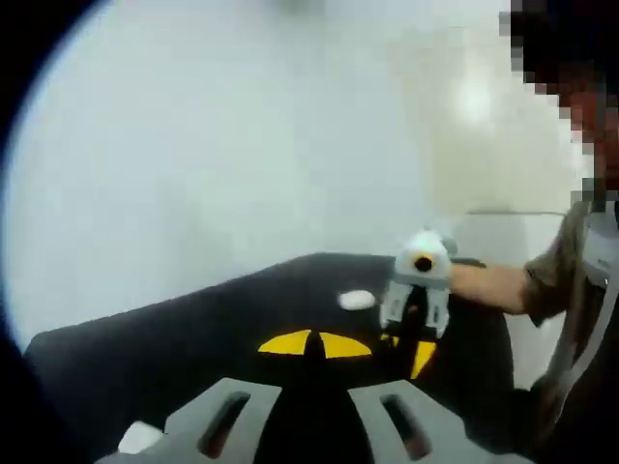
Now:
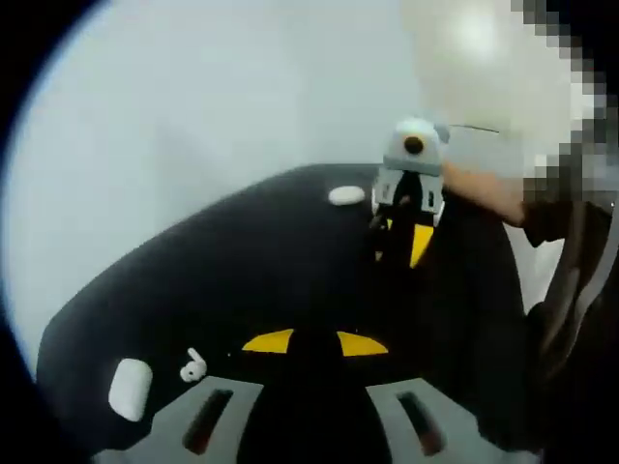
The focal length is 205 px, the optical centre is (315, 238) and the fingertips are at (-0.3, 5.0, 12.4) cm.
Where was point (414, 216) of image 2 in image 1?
[419, 333]
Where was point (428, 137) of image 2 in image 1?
[437, 255]
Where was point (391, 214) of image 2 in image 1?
[397, 331]
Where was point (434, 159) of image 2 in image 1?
[441, 274]
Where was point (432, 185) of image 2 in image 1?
[438, 299]
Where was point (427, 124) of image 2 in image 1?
[436, 238]
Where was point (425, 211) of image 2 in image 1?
[429, 327]
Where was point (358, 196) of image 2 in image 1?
[367, 302]
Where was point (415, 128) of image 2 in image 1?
[424, 246]
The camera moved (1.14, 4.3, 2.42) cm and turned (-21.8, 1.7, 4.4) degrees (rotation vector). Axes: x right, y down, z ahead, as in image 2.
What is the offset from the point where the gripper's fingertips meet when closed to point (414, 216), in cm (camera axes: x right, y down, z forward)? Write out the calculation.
Same point in image 1: (419, 333)
Lens distortion: too large to triangulate
Estimated depth ≈ 20.7 cm
Right of the camera ≈ 10.9 cm
Down from the camera ≈ -2.5 cm
Offset = (right, down, depth) - fingertips = (10.9, -2.5, 20.7) - (-0.3, 5.0, 12.4) = (11.2, -7.5, 8.3) cm
If I closed now, would that point be between the fingertips? no
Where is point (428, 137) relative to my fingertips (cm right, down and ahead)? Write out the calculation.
Same point in image 1: (437, 255)
Lens distortion: too large to triangulate
Estimated depth ≈ 18.6 cm
Right of the camera ≈ 12.9 cm
Down from the camera ≈ -11.5 cm
Offset = (right, down, depth) - fingertips = (12.9, -11.5, 18.6) - (-0.3, 5.0, 12.4) = (13.2, -16.5, 6.2) cm
If I closed now, would that point be between the fingertips? no
